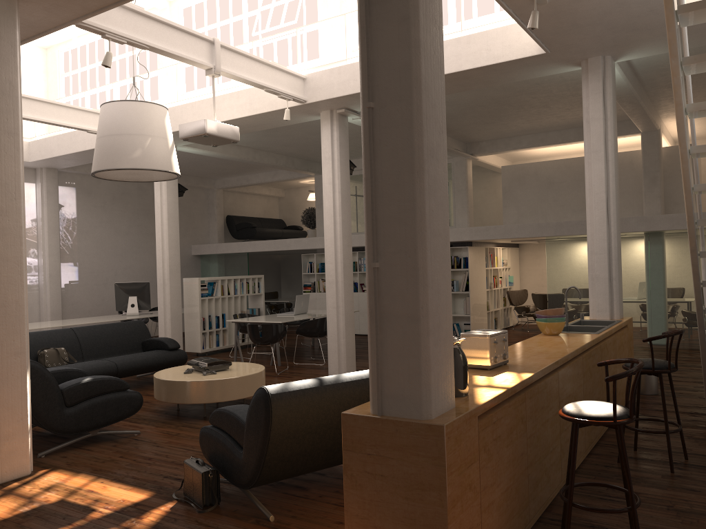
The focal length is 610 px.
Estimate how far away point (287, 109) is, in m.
10.47
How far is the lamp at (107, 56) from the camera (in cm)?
753.7
